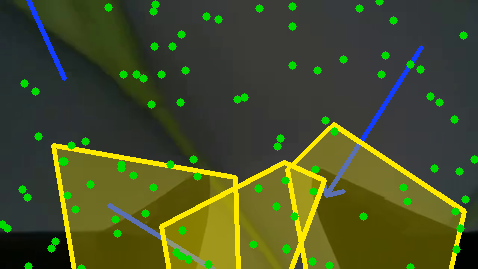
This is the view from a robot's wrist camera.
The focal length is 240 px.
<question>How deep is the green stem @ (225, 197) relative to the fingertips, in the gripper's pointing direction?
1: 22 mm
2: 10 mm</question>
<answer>1: 22 mm</answer>
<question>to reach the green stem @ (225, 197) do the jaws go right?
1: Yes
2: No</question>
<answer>2: No</answer>
